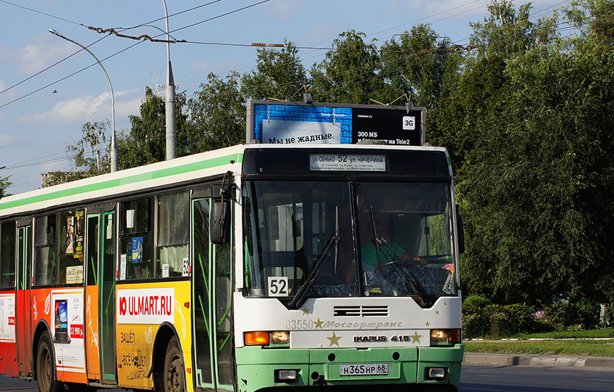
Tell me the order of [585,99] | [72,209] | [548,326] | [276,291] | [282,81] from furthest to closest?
1. [282,81]
2. [548,326]
3. [585,99]
4. [72,209]
5. [276,291]

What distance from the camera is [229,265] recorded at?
11.1 meters

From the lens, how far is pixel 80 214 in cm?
1497

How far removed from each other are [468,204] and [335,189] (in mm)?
27622

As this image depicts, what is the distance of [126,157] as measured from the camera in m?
77.2

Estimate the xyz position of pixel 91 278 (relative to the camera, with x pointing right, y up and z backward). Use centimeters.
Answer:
(-279, -107, -1446)

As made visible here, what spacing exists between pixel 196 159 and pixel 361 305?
260cm

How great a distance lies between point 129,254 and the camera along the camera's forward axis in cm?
1346

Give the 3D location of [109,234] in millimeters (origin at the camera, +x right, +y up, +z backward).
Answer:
(-2482, -481, -14068)

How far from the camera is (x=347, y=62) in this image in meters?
74.2

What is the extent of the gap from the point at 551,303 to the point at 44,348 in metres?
29.3

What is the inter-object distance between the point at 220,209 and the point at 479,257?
26191mm

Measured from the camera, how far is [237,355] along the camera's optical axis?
1087 centimetres

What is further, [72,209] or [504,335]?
[504,335]

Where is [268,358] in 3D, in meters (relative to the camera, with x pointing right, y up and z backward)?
(-0.37, -1.54, -10.67)

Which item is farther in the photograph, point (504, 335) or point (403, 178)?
point (504, 335)

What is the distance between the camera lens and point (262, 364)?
10.7 m

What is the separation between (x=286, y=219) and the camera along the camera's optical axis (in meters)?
11.0

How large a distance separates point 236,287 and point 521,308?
28492 mm

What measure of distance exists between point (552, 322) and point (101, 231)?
29.5 m

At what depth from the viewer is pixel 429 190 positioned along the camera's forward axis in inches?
460

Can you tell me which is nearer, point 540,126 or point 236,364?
point 236,364

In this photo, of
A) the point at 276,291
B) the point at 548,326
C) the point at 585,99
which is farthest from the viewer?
the point at 548,326
